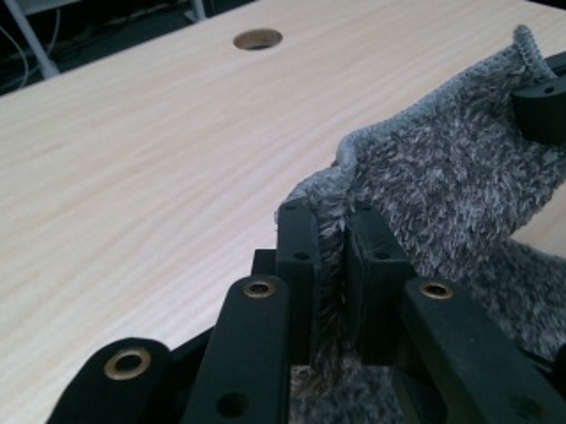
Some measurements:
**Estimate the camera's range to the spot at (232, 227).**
22.5 cm

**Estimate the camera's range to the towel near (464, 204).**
10.8 cm

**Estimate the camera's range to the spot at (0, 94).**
166.6 cm

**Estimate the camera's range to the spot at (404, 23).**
38.9 cm

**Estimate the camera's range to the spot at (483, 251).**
11.0 cm

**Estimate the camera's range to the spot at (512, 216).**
11.3 cm

